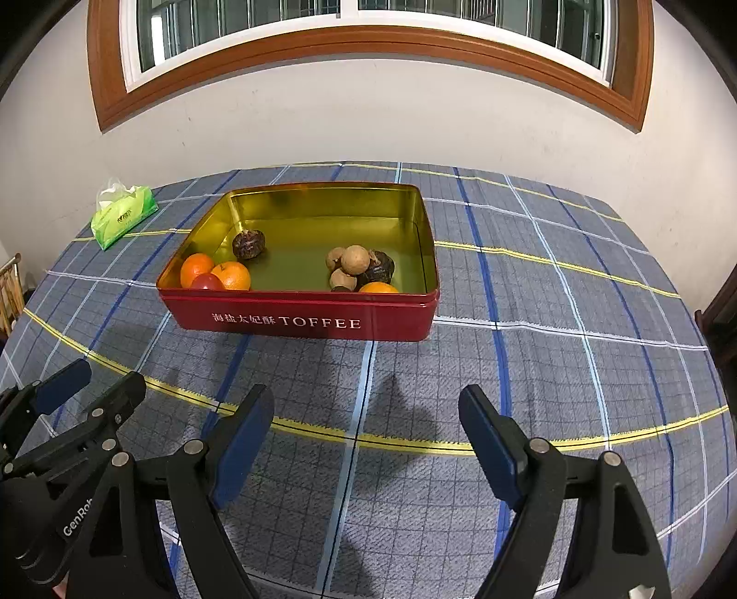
With the camera held level facing south, which way from centre lies the dark wrinkled fruit @ [249, 244], east or west?
[A] east
[B] west
-> [A]
Poking the red fruit @ [203, 281] so it moves away from the image's vertical centre line: left or right side?
[A] right
[B] left
-> [A]
If you sort the red fruit @ [203, 281] and the small brown fruit @ [354, 261] by negative x ascending, which is at index 0, the small brown fruit @ [354, 261] or the red fruit @ [203, 281]?
[A] the red fruit
[B] the small brown fruit
-> [B]
